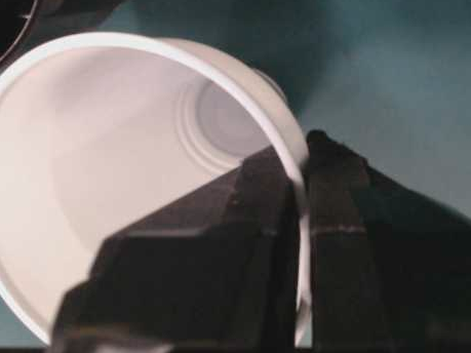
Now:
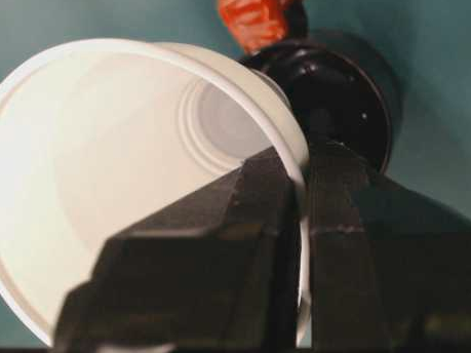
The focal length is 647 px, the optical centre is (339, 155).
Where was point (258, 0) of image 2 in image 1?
out of view
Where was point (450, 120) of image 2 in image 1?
out of view
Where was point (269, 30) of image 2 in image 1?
out of view
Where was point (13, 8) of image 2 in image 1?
out of view
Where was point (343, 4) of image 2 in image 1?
out of view
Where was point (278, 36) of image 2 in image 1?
out of view
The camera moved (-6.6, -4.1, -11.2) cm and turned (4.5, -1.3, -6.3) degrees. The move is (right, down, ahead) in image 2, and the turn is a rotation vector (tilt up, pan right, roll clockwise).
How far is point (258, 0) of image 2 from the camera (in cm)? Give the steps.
Match in image 1: out of view, so can't triangulate
Depth by eye ≈ 23.4 cm
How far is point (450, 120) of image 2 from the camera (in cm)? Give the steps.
Match in image 1: out of view, so can't triangulate
Depth by eye ≈ 29.5 cm
